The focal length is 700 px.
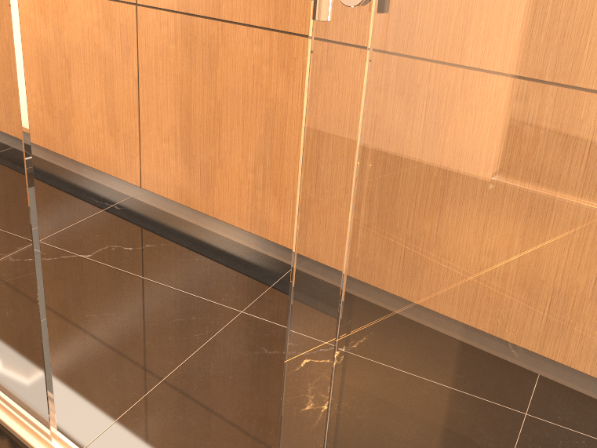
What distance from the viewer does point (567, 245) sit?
2.57 ft

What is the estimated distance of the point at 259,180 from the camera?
9.04 ft

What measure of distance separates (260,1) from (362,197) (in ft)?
5.74

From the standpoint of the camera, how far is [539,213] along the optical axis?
792mm

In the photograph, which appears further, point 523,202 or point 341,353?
point 341,353

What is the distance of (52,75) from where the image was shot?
3404 mm

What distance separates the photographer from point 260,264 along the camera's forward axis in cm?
285

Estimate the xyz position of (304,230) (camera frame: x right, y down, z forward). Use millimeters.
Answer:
(9, 9, 1055)

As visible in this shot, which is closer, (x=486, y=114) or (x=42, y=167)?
(x=486, y=114)

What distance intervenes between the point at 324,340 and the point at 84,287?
1704 mm

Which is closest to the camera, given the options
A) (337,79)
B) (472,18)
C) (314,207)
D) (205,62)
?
(472,18)

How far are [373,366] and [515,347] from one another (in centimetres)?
22

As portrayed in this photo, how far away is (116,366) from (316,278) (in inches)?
51.1

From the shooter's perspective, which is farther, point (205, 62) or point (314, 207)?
point (205, 62)

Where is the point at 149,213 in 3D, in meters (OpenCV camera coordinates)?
(-0.70, -0.05, 3.23)

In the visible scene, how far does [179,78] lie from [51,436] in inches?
62.1

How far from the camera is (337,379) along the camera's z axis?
1062mm

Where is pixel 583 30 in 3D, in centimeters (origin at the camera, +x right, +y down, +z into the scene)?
(28, -19, 71)

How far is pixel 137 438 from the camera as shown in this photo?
6.17ft

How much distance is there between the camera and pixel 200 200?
3003 millimetres

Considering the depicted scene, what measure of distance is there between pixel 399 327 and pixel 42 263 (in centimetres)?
210

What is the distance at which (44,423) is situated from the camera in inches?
71.4

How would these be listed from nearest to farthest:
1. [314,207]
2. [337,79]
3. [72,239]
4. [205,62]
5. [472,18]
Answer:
[472,18]
[337,79]
[314,207]
[205,62]
[72,239]
